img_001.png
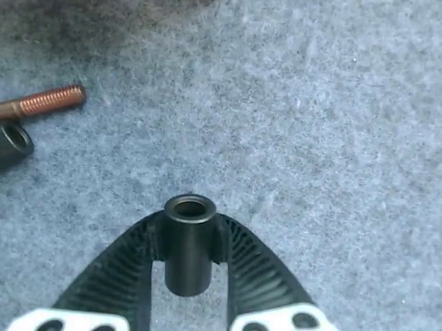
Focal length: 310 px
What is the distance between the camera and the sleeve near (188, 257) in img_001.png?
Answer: 4.5 inches
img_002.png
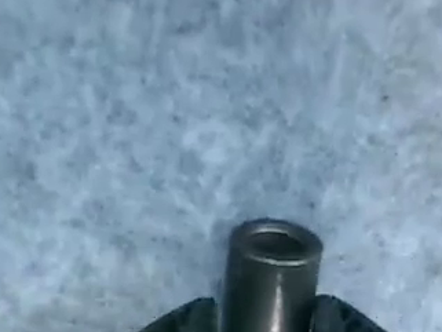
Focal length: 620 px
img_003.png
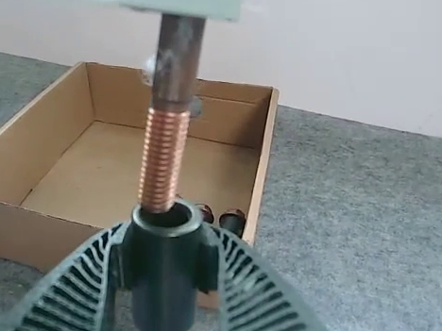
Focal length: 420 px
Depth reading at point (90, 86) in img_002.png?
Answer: 4.8 inches
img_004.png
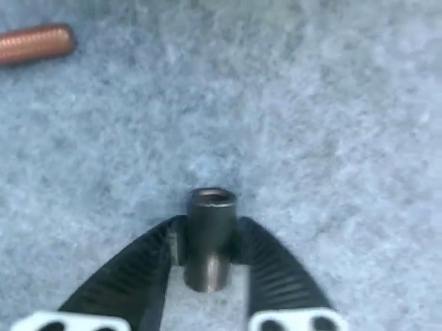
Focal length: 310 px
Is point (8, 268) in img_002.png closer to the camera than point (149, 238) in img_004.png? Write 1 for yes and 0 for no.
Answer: 0
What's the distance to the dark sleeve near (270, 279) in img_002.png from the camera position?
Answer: 4.4 inches
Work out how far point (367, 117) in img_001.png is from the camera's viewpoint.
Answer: 5.8 inches
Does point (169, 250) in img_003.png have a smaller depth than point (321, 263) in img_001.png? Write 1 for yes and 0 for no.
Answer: 1
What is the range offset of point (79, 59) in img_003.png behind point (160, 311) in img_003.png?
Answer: 16.2 inches
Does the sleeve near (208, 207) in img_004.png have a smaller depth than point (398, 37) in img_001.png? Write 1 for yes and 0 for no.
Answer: 1
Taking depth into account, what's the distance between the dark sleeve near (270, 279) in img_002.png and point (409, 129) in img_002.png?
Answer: 1.5 inches
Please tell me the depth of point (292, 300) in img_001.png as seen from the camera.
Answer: 3.5 inches
